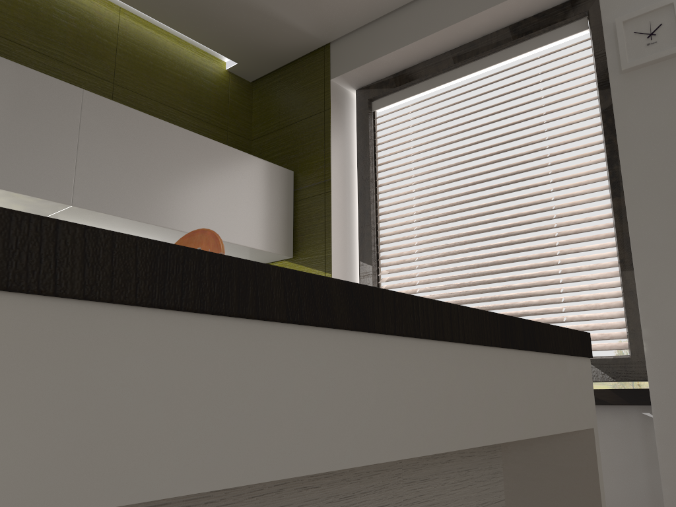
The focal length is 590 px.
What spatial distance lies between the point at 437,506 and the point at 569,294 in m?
11.8

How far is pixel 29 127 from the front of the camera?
74.6 inches

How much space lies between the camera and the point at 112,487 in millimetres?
410

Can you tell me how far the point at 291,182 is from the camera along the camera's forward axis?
9.27 ft

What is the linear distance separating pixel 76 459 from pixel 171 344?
0.35ft

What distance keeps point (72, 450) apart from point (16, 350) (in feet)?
0.25

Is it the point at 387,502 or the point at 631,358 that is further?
the point at 631,358

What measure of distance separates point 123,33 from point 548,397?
94.8 inches

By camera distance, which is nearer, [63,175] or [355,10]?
[63,175]

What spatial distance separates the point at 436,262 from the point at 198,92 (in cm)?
145

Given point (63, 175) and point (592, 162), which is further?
point (592, 162)

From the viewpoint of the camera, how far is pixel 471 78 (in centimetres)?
1271

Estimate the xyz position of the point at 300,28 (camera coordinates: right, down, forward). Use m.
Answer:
(-0.17, -1.05, 2.73)

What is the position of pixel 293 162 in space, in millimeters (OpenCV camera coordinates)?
(-220, -448, 2887)

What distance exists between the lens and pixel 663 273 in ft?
5.40

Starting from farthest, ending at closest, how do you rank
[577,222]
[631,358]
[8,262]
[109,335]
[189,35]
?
[189,35] → [577,222] → [631,358] → [109,335] → [8,262]

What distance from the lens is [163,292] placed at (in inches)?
18.1

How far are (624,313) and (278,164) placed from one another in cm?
174

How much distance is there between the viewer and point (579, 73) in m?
13.3

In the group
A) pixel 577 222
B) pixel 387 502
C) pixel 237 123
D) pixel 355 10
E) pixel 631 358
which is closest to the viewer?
pixel 387 502

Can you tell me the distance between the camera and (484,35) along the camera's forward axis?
2.48 meters

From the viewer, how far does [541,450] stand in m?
1.25

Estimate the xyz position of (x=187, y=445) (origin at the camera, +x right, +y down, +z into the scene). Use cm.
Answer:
(-12, 15, 46)
